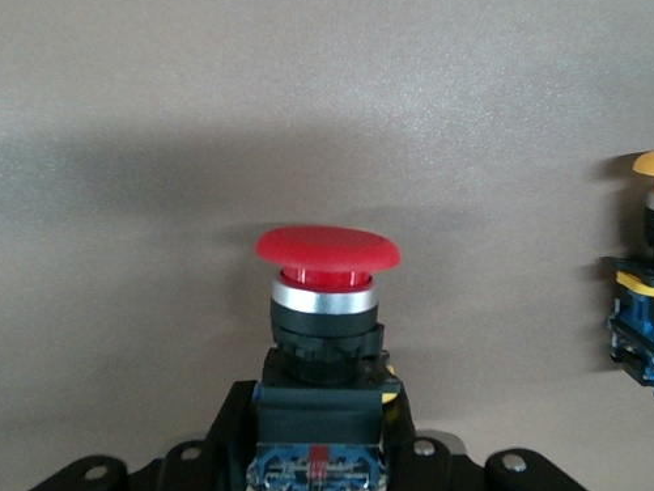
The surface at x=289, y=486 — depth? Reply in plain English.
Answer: That's 5.3 inches.
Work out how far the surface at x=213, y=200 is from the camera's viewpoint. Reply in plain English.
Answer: That's 6.6 inches.
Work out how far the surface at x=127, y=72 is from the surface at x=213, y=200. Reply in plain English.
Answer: Around 1.9 inches.
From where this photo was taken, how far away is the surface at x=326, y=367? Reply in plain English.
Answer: I'd say 5.1 inches.
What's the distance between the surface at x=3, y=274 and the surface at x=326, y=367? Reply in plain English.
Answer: Around 4.6 inches.
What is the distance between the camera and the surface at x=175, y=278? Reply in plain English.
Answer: About 6.8 inches.
